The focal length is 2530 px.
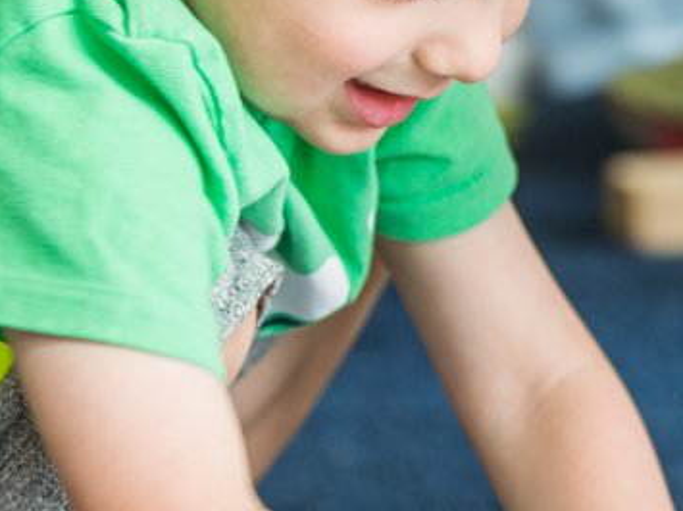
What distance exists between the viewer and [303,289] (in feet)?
2.79

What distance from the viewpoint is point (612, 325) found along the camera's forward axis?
1621mm

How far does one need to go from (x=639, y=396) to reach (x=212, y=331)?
789 mm

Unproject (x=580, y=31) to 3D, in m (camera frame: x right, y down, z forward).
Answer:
(0.16, -0.15, 1.70)

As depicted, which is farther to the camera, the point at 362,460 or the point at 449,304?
the point at 362,460

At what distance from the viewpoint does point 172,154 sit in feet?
2.27

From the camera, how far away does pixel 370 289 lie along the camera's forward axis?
3.10ft

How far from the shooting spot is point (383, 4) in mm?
723

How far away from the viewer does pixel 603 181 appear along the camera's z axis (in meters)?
2.16

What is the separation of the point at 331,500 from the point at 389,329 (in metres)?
0.39

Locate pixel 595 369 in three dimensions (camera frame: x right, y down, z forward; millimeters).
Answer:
(86, 39, 860)

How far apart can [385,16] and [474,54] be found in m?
0.03

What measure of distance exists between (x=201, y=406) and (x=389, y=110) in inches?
5.2

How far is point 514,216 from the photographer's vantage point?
0.88 m

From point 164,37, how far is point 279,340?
0.25 meters

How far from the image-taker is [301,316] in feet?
2.88

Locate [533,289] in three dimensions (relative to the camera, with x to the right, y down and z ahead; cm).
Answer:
(7, 1, 87)

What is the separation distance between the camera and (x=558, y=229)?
196 centimetres

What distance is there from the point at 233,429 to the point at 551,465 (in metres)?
0.19
